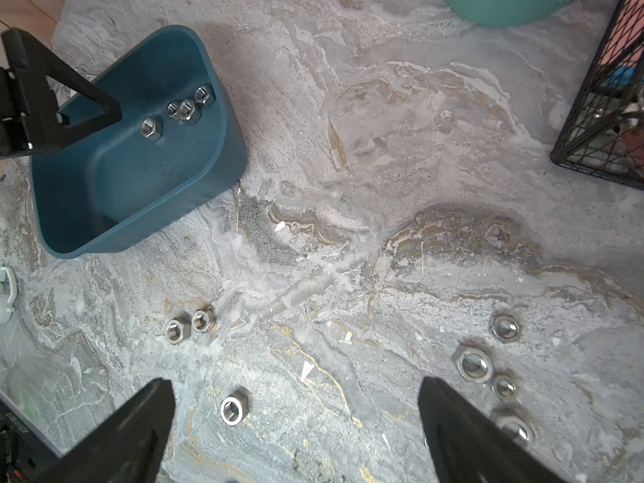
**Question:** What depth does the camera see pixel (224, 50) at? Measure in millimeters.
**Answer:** 319 mm

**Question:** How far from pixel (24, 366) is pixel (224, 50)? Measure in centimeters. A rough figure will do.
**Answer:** 47 cm

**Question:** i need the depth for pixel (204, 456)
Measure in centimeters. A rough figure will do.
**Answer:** 27 cm

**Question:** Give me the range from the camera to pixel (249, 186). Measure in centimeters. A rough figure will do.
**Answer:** 29 cm

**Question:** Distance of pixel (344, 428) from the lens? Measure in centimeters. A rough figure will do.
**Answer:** 25 cm

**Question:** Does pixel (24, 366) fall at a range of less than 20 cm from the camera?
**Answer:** No

